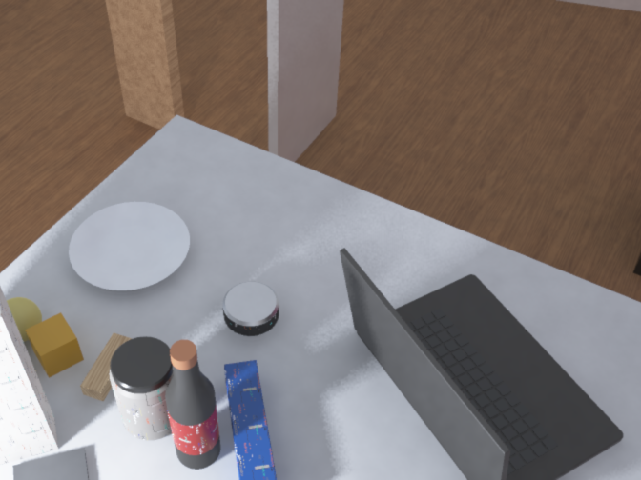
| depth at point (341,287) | 48.9 in |
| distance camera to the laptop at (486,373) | 44.4 in |
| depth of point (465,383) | 43.9 in |
